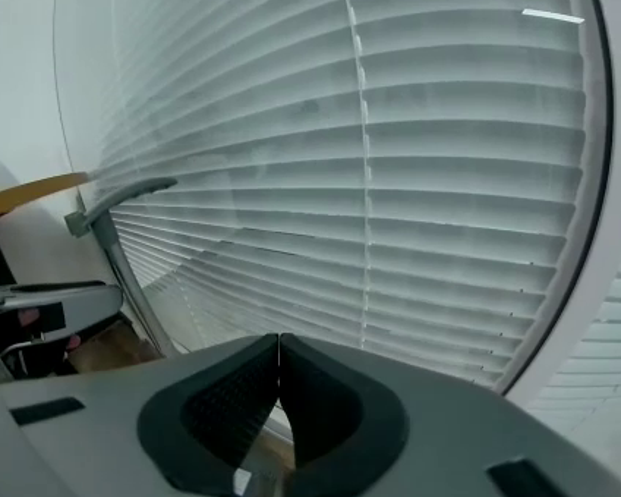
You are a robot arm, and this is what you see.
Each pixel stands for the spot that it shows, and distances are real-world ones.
point column 438, row 235 → point column 188, row 189 length: 26.5 cm.
closer to viewer point column 432, row 125 vs point column 438, row 235: Point column 432, row 125.
point column 255, row 244 distance to camera: 22.7 cm.
relative depth point column 122, row 109 wrt point column 349, row 230: 6.2 cm.
